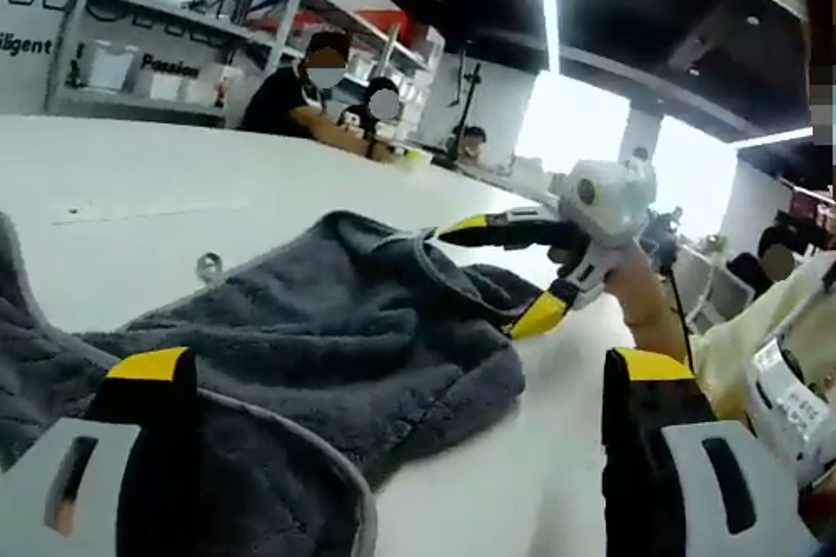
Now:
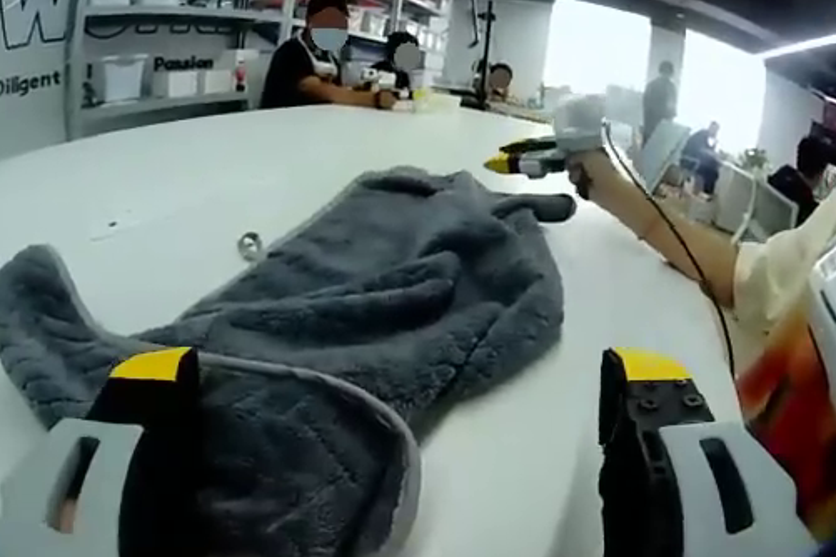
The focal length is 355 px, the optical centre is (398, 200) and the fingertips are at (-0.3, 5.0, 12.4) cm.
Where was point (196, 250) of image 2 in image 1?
[153, 260]
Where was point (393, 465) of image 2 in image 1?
[345, 519]
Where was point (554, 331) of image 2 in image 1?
[511, 401]
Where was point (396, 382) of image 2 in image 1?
[351, 433]
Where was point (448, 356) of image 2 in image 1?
[404, 412]
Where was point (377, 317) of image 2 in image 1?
[334, 363]
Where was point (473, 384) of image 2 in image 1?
[427, 444]
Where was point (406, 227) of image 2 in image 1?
[368, 277]
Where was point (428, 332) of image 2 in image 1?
[384, 386]
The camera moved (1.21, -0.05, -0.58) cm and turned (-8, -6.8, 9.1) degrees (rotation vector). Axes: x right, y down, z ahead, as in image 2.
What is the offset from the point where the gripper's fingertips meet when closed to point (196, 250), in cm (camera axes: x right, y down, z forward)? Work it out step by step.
Match in image 1: (153, 260)
Lens distortion: too large to triangulate
Depth ≈ 28.4 cm
Right of the camera ≈ -18.5 cm
Down from the camera ≈ 4.7 cm
From the fingertips = (right, down, depth) − fingertips = (-18.5, 4.7, 28.4) − (-0.3, 5.0, 12.4) = (-18.2, -0.3, 16.0) cm
Would the fingertips close on that exact spot? no
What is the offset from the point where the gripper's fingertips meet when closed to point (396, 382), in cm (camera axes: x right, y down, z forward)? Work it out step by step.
Match in image 1: (351, 433)
Lens distortion: large, but it has little effect on this depth
With the camera's turn undone = (351, 433) rotated by (8, 6.8, -9.1) degrees = (426, 368)
Shift in x = 426 − 396 = 30 px
Pixels from centre = 426 − 398 = 28 px
Depth = (focal length × move right − pixels from centre × move ahead) ÷ shift = (355 × 1.21 − 28 × (-0.58)) ÷ 30 = (429.55 − (-16.24)) ÷ 30 = 445.79 ÷ 30 = 14.9 cm
Right of the camera ≈ -0.1 cm
Down from the camera ≈ 8.5 cm
From the fingertips = (right, down, depth) − fingertips = (-0.1, 8.5, 14.9) − (-0.3, 5.0, 12.4) = (0.2, 3.5, 2.5) cm
Would the fingertips close on that exact spot? no
